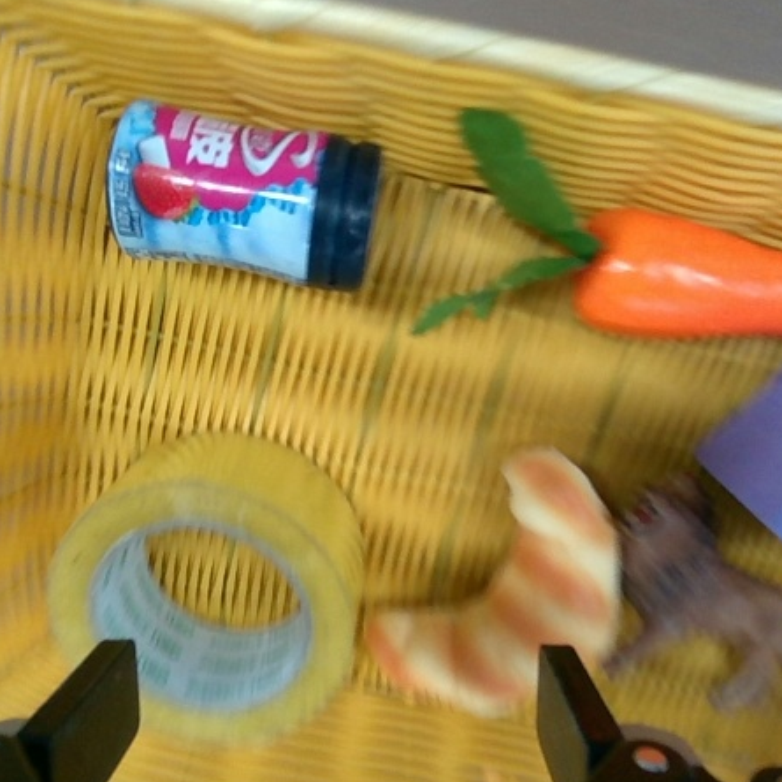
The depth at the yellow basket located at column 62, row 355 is 10.3 inches.
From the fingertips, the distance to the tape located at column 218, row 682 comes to 5.2 inches.
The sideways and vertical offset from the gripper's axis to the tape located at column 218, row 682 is 2.2 inches left and 2.4 inches down.
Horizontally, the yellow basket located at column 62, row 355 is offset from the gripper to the left.
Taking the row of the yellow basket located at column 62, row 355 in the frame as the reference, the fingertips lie below it.
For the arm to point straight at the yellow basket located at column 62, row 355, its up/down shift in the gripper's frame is 2.7 inches up.
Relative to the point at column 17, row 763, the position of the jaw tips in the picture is higher.
